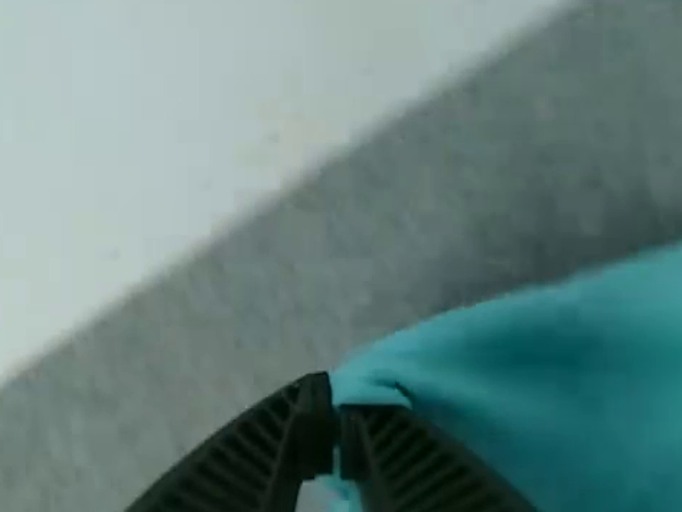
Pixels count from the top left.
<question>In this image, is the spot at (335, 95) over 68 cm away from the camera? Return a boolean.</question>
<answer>False</answer>
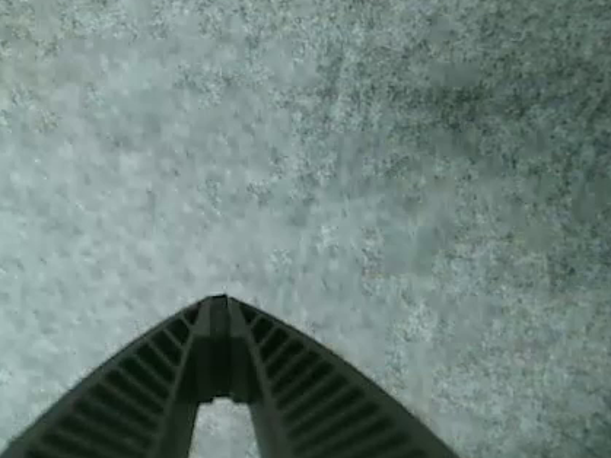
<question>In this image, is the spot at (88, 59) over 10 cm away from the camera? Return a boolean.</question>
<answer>True</answer>
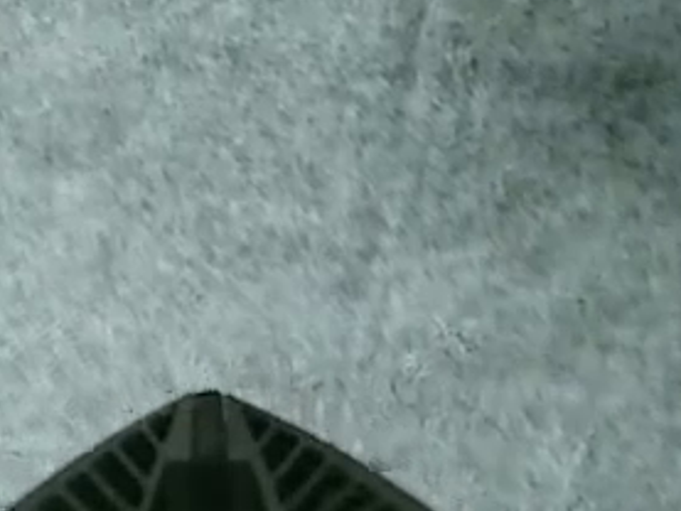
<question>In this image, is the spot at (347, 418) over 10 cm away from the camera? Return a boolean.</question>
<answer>True</answer>
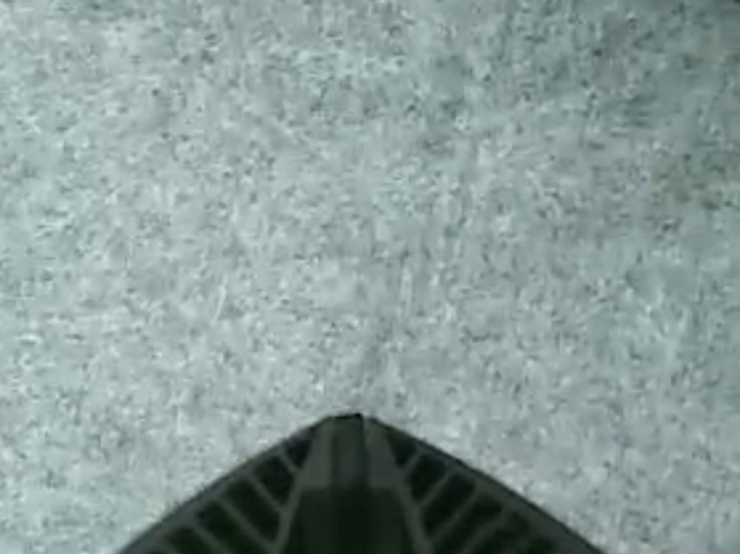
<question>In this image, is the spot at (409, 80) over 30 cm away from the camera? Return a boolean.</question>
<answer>False</answer>
